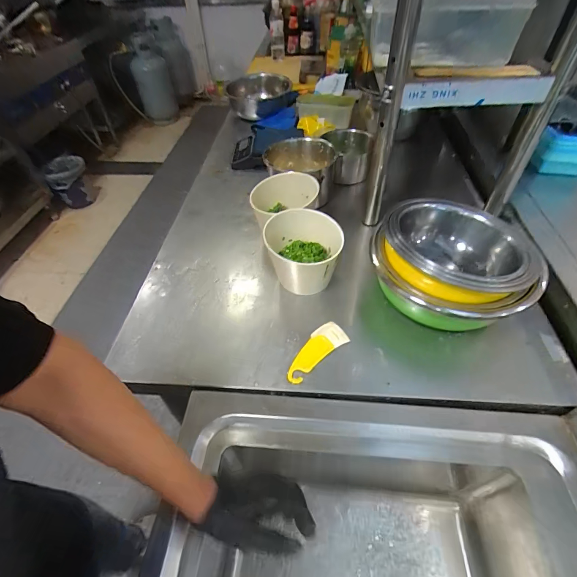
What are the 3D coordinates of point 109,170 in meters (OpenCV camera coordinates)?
(-1.258, -0.827, 2.325)

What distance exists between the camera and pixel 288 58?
141.4 centimetres

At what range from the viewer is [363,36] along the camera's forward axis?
107.9cm

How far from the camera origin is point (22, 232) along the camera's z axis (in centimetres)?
194.0

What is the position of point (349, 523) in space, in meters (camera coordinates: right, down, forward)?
(0.109, 0.420, 0.589)

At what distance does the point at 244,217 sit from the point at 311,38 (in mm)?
1036

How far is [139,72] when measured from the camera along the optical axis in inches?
86.71

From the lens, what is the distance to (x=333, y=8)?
1.268 meters

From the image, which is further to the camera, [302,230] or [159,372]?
[302,230]

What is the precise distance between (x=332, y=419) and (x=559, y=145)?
2.557ft

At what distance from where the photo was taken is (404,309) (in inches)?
22.38

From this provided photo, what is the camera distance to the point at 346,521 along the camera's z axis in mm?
592

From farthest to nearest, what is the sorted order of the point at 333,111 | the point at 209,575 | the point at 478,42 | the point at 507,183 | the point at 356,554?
the point at 333,111
the point at 507,183
the point at 478,42
the point at 356,554
the point at 209,575

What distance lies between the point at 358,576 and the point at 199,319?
50.8 cm

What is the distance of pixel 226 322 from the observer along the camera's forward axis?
597 millimetres

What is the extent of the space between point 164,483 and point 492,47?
89.1cm

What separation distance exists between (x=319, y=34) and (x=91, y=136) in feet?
5.881

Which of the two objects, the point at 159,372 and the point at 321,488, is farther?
the point at 321,488

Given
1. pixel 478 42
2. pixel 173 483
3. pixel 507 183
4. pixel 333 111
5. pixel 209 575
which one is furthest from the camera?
pixel 333 111

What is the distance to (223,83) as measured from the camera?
244.3cm

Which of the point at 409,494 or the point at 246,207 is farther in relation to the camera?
the point at 246,207

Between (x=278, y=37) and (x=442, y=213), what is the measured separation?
1.064 meters

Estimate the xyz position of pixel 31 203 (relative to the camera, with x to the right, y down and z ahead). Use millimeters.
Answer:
(-1510, -498, 1945)
